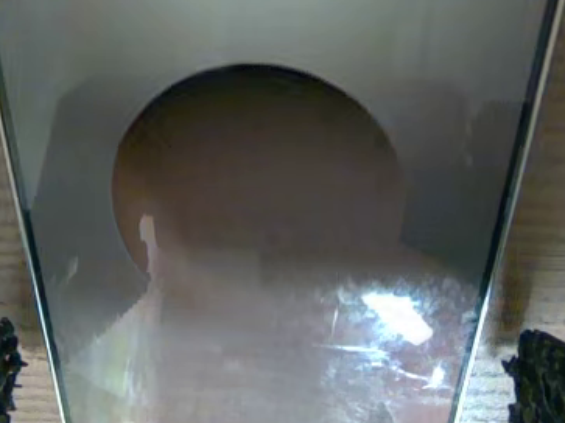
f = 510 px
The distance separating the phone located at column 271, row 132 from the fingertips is 1.7 in.
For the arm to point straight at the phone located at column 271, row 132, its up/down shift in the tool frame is 1.7 in up.
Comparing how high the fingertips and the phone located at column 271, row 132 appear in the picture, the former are lower.
